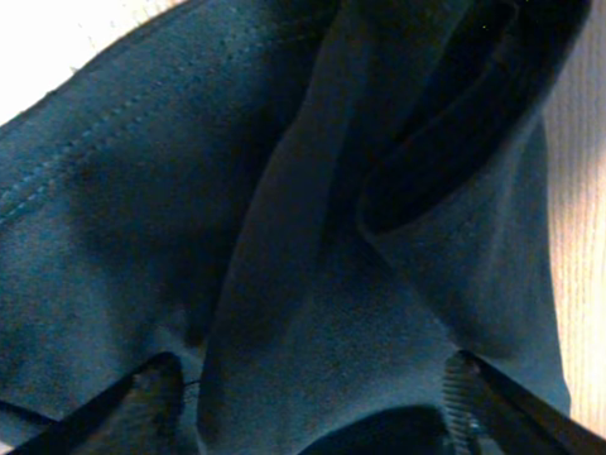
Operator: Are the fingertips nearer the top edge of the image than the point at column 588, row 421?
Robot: Yes.
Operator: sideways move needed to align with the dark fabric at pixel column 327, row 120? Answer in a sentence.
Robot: I'd say 0.3 centimeters right.
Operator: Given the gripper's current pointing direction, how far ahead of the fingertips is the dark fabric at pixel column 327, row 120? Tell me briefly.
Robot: 1.2 centimeters or so.
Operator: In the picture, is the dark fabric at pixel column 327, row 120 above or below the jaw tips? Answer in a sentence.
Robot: The dark fabric at pixel column 327, row 120 appears above the jaw tips in the picture.
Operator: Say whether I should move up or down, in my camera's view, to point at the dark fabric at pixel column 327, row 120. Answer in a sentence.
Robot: Shift up, then it points at the dark fabric at pixel column 327, row 120.
